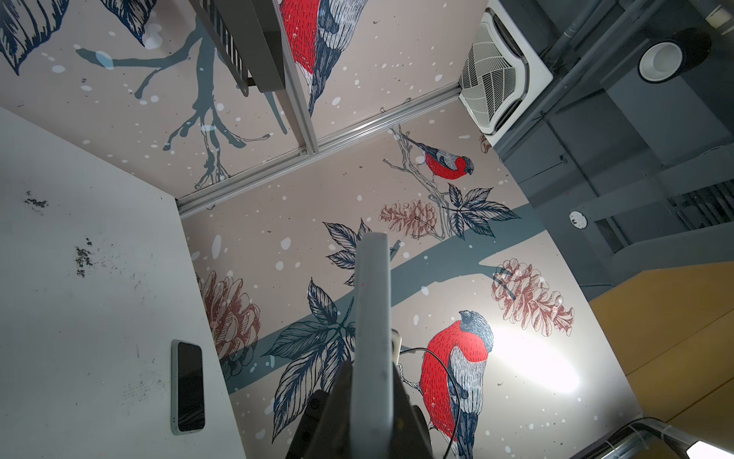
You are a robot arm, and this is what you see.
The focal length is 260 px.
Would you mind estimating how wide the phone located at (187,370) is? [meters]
Approximately 0.063 m.

